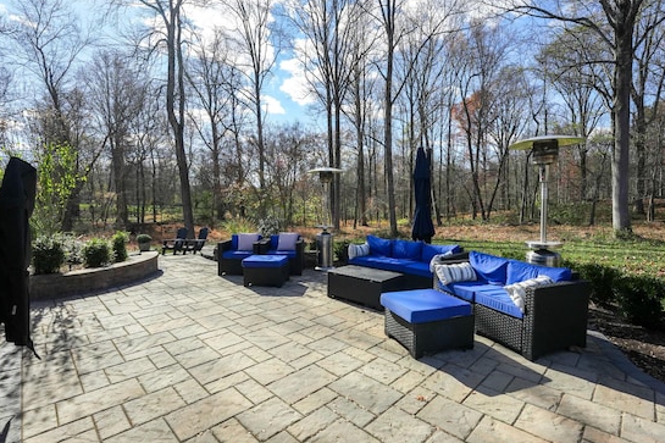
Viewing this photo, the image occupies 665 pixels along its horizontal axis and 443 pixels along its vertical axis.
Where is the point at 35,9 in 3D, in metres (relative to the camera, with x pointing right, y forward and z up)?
(-12.65, 14.51, 9.06)

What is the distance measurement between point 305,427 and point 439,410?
914mm

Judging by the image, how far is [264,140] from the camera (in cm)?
1695

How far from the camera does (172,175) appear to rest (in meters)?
22.7

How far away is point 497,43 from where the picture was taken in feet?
53.1

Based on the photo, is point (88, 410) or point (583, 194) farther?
point (583, 194)

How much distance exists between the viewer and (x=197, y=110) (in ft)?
63.4

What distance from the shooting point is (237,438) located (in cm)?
198

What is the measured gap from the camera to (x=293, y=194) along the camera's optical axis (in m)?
16.7

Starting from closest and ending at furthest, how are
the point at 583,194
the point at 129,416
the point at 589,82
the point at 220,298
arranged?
the point at 129,416
the point at 220,298
the point at 589,82
the point at 583,194

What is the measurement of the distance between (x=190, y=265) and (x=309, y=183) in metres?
9.98

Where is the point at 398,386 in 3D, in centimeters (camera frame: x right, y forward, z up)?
(51, 254, -128)

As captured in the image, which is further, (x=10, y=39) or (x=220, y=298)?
(x=10, y=39)

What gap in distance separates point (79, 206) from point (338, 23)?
15012mm

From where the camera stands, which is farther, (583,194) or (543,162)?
(583,194)

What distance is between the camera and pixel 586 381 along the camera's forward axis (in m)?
2.58

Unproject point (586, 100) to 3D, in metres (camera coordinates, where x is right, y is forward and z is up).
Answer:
(13.13, 16.89, 6.23)

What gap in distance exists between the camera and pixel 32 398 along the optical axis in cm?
246

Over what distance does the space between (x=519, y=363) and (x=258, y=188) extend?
13.4 metres

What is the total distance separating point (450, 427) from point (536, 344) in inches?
55.6

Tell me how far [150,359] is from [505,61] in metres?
19.0

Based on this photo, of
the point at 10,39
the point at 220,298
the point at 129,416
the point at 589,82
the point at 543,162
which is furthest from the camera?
the point at 589,82

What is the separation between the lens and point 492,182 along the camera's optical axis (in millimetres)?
23778
